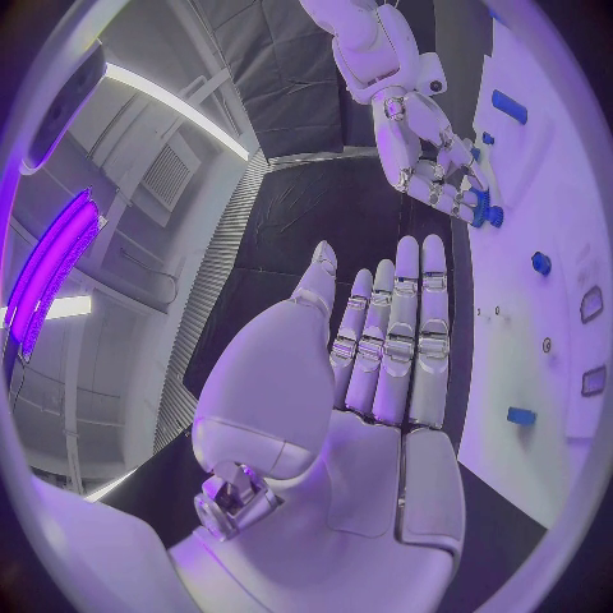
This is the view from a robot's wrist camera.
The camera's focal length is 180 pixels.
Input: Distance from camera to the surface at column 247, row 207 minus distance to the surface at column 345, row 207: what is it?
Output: Roughly 37.4 cm farther from the camera.
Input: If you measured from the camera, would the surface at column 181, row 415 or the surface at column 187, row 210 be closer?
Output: The surface at column 181, row 415.
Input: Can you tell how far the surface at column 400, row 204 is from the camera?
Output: Close to 75.6 cm.
